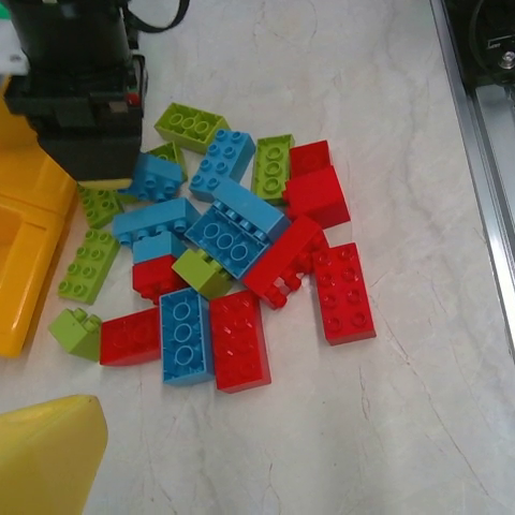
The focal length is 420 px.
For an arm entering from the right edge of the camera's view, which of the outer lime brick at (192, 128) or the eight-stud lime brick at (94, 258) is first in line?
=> the outer lime brick
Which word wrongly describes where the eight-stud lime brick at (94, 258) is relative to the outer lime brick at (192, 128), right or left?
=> right
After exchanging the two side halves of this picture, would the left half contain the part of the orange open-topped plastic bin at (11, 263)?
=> no
